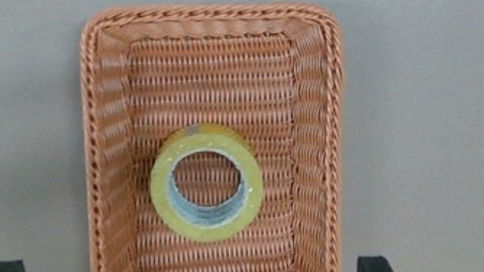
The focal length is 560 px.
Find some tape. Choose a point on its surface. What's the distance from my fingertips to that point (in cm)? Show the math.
Where the fingertips would meet: at (192, 268), depth ≈ 16.4 cm
Tape: at (202, 222), depth ≈ 56.3 cm
Forward = object depth − fingertip depth = 56.3 − 16.4 = 39.9 cm
Right of the fingertips ≈ -1.7 cm
Down from the fingertips ≈ 9.9 cm
Straight-line distance = √(forward² + right² + down²) = √(39.9² + (-1.7)² + 9.9²) = 41.1 cm
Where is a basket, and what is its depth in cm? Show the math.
Position in the image: (249, 68)
Opposite edges: (88, 179), (337, 171)
Apparent span = √((337 − 88)² + (179 − 171)²) = 249 px
Real span ≈ 23.7 cm
Depth = focal length × real span ÷ apparent span = 560 × 23.7 ÷ 249 = 53.3 cm
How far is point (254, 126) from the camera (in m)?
0.583
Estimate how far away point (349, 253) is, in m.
0.609
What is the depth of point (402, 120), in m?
0.590
